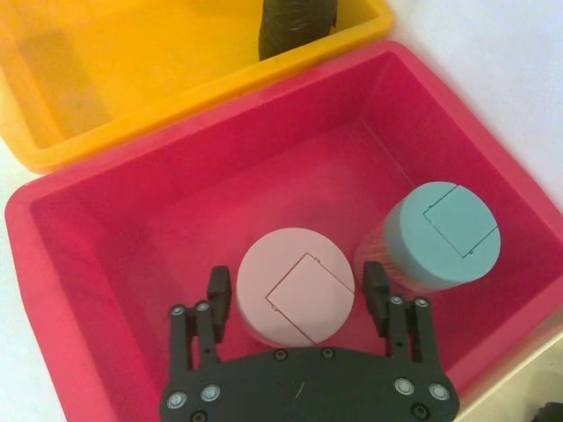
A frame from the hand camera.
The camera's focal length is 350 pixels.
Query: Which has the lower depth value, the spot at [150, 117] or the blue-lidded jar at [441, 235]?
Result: The blue-lidded jar at [441, 235], by the look of it.
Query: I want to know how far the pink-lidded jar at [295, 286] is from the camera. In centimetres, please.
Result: About 14.0 centimetres.
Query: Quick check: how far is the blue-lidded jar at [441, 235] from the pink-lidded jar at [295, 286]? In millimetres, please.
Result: Around 71 millimetres, point to point.
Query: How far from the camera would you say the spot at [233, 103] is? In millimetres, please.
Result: Looks like 189 millimetres.
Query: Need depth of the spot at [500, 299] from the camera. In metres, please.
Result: Roughly 0.189 metres.
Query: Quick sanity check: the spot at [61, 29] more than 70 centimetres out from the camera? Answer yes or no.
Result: no
